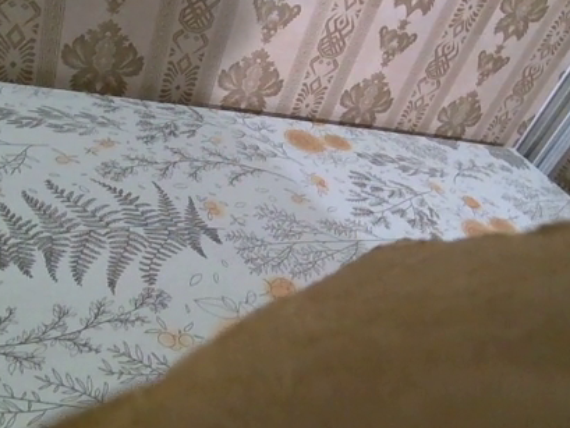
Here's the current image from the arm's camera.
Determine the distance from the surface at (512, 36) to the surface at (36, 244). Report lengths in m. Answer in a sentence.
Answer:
The straight-line distance between the surface at (512, 36) and the surface at (36, 244) is 0.549 m.
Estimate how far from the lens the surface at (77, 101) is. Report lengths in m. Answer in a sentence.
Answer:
The depth at the surface at (77, 101) is 0.429 m.
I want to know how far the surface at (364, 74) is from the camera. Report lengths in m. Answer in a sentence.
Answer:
The distance between the lens and the surface at (364, 74) is 0.569 m.
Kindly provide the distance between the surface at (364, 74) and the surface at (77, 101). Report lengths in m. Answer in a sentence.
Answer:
The distance of the surface at (364, 74) from the surface at (77, 101) is about 0.293 m.
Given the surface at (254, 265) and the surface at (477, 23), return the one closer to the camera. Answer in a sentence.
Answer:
Between the surface at (254, 265) and the surface at (477, 23), the lens is nearest to the surface at (254, 265).
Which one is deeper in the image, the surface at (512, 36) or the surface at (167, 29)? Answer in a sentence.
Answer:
When the surface at (167, 29) and the surface at (512, 36) are compared by camera distance, the farther is the surface at (512, 36).
